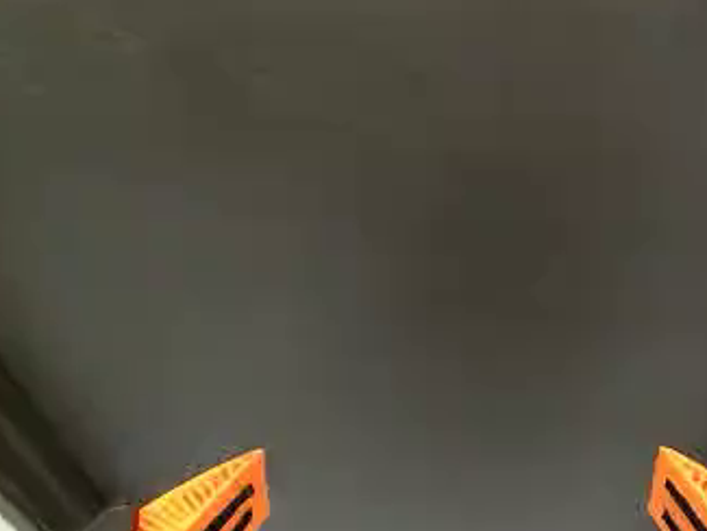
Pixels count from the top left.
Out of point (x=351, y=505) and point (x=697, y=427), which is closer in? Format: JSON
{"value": "point (x=697, y=427)"}
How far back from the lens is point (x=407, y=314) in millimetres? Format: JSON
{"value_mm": 484}
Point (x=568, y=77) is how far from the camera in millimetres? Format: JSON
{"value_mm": 355}
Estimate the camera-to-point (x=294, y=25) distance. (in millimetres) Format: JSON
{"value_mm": 392}
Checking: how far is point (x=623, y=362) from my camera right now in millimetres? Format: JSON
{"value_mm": 457}
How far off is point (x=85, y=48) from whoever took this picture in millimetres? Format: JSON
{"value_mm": 434}
